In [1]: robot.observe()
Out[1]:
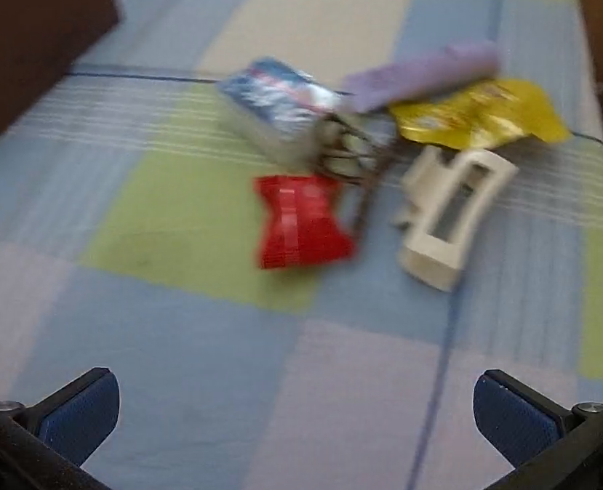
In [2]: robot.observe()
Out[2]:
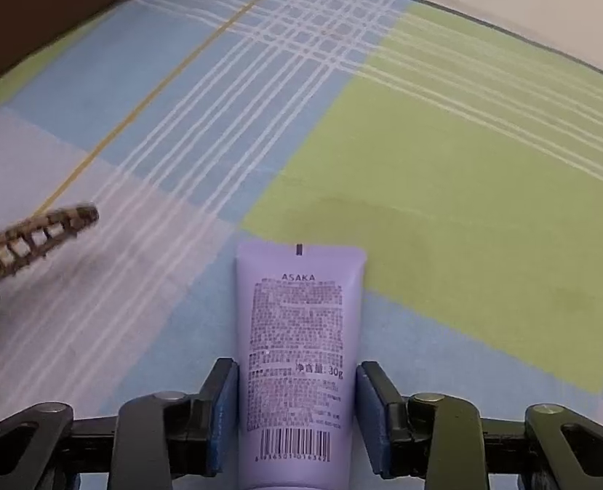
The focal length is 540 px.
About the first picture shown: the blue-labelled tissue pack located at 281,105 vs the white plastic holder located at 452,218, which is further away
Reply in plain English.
The blue-labelled tissue pack is more distant.
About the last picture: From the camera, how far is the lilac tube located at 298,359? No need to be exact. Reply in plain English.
Somewhere near 136 mm.
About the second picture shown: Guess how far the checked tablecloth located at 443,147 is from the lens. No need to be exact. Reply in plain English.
It's 220 mm away.
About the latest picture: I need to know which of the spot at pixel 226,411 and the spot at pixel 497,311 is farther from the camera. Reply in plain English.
I think the spot at pixel 497,311.
